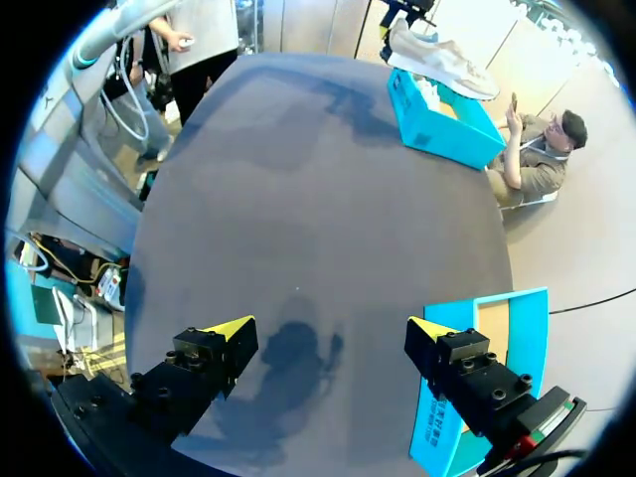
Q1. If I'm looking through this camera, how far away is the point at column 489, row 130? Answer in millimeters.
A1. It's about 454 mm away.

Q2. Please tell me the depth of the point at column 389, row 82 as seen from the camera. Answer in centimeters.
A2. Somewhere near 58.1 cm.

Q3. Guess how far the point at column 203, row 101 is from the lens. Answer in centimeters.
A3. I'd say 47.3 cm.

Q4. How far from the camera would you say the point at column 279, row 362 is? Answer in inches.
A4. Approximately 12.2 in.

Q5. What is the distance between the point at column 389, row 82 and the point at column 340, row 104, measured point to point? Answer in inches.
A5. They're about 10.5 in apart.

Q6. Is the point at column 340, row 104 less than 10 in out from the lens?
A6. No

